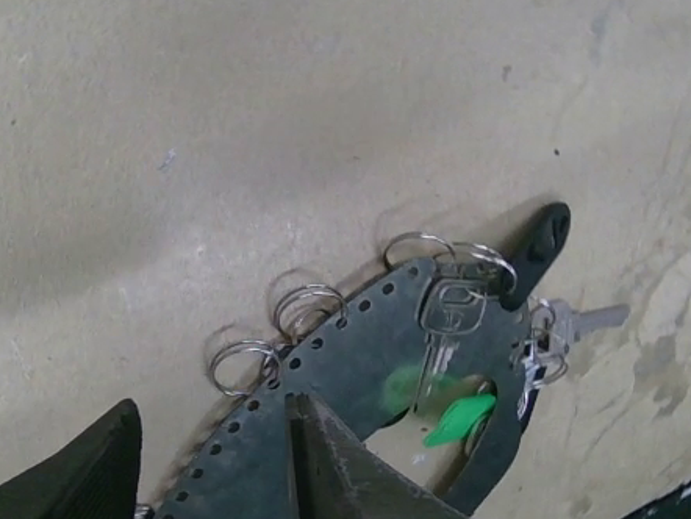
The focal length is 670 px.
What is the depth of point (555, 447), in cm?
29.0
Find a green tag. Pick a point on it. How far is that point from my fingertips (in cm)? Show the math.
Where the fingertips would meet: pixel (221, 402), depth ≈ 14.8 cm
Green tag: pixel (465, 415), depth ≈ 24.6 cm
Ahead = object depth - fingertip depth = 24.6 - 14.8 = 9.8 cm
Right of the fingertips ≈ 8.4 cm
Down from the fingertips ≈ 2.1 cm
Distance = √(ahead² + right² + down²) = √(9.8² + 8.4² + 2.1²) = 13.1 cm
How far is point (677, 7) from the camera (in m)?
0.230
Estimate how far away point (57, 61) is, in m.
0.166
